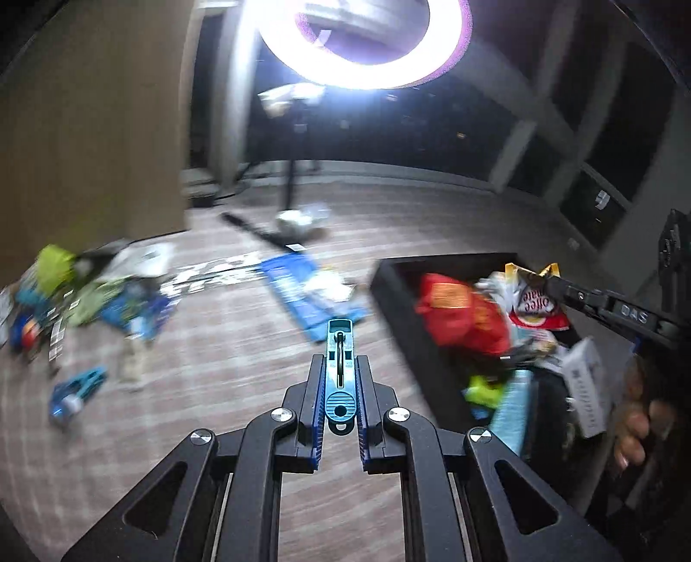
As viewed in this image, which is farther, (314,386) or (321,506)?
(321,506)

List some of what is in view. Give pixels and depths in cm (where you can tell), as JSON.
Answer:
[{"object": "cardboard panel", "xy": [87, 130]}, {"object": "ring light", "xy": [359, 43]}, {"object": "black container", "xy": [391, 294], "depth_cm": 28.5}, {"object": "red bag", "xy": [464, 316], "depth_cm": 25.6}, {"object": "blue clip", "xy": [340, 372], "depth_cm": 11.0}, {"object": "blue wipes pack", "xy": [305, 298], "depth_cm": 28.9}]

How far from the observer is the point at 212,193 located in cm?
36.4

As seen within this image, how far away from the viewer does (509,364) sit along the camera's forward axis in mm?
228

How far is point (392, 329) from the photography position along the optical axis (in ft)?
0.956

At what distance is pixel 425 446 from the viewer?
6.3cm

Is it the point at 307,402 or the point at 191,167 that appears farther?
the point at 191,167

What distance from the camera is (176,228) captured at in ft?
1.016

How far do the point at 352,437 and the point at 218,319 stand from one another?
6.74 inches

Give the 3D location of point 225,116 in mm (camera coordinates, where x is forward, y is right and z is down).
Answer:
(315, -180, -273)

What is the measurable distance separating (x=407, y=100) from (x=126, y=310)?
646mm

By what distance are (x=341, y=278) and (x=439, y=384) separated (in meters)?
0.160

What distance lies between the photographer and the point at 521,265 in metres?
0.415

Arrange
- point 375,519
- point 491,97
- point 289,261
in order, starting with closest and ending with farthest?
point 375,519
point 289,261
point 491,97

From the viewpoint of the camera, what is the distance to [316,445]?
7.1 centimetres

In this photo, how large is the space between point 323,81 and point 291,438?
1.251 feet

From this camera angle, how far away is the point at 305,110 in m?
0.307

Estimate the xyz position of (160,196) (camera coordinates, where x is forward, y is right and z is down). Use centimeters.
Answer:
(27.1, -23.5, -12.5)
